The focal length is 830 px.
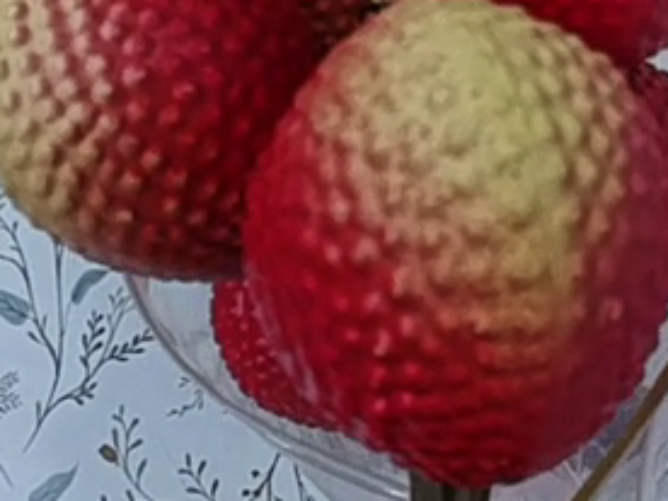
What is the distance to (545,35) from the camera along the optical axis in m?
0.06

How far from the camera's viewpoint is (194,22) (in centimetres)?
6.5

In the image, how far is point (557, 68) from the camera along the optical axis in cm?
5.8

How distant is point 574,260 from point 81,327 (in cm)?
38.9

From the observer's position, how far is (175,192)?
0.07 m

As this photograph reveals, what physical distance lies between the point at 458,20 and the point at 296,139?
0.050 ft

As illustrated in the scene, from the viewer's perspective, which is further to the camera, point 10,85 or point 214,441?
point 214,441

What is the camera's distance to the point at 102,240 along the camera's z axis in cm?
7.1

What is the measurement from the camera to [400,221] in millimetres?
56

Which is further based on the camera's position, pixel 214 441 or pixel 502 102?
pixel 214 441

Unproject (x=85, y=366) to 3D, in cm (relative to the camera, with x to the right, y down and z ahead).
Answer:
(-12.6, 5.9, 40.5)

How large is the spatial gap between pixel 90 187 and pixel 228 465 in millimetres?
340

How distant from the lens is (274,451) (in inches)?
15.40

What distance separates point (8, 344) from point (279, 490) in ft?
0.52

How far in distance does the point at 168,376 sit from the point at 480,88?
36.8 cm

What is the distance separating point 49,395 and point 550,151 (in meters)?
0.39

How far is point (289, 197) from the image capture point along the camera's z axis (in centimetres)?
6.2

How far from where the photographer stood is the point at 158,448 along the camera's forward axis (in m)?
0.39

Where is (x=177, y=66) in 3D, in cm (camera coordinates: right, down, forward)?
(-1.3, -1.5, 6.5)

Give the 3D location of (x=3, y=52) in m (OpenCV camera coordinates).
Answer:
(-0.028, -0.016, 0.064)
